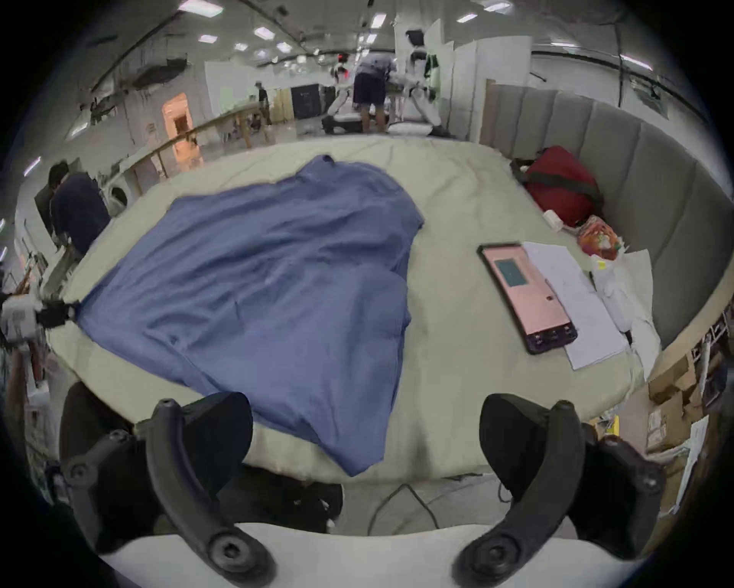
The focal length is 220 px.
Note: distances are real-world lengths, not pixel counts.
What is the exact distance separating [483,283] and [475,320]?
58mm

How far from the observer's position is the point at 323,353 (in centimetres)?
16.7

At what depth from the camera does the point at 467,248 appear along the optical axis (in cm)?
27.4

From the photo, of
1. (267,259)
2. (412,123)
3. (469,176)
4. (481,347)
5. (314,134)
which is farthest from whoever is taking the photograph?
(314,134)

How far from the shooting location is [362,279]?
20.7 cm

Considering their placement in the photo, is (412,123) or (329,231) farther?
(412,123)

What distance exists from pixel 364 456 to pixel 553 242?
431 mm

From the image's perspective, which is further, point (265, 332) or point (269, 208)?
point (269, 208)

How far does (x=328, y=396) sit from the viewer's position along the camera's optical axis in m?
0.14

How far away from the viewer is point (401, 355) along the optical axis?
0.588ft

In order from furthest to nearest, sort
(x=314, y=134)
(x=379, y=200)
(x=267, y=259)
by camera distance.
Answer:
(x=314, y=134), (x=379, y=200), (x=267, y=259)

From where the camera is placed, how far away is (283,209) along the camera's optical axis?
0.33 m

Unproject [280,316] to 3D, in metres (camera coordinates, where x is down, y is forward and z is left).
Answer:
(0.021, 0.203, 0.086)

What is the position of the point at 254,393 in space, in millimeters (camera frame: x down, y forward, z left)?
(80, 149, 91)

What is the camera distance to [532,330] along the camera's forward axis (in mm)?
183

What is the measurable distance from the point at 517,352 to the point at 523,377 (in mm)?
26

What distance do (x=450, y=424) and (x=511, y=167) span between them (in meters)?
0.72

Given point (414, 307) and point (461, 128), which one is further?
point (461, 128)

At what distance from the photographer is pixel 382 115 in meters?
2.21

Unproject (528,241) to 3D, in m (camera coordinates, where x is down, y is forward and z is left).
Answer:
(-0.088, 0.287, -0.266)

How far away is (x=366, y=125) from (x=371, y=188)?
2993 mm

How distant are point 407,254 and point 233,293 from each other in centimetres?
21.4

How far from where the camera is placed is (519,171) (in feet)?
1.51
